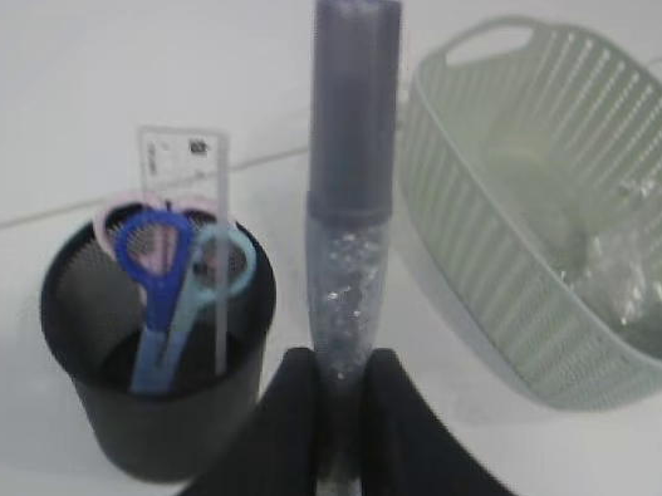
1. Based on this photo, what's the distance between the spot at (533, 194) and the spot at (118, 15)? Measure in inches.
12.9 inches
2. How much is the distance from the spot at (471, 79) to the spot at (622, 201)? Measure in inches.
4.9 inches
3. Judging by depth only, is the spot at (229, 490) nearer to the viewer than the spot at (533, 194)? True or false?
True
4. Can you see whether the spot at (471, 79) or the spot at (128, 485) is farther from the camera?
The spot at (471, 79)
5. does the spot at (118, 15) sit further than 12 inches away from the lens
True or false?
True
